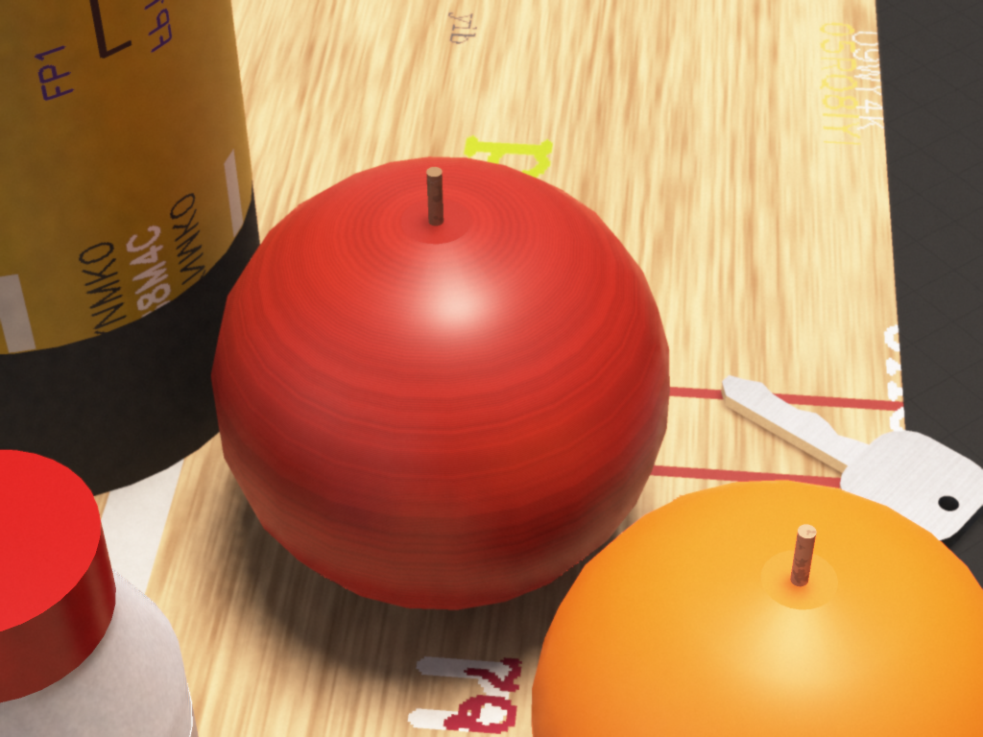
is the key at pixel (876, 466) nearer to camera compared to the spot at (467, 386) no
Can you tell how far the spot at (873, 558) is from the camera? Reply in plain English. Maybe 272 millimetres.
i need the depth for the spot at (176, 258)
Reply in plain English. About 347 millimetres.
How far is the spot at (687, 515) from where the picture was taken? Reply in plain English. It's about 283 millimetres away.
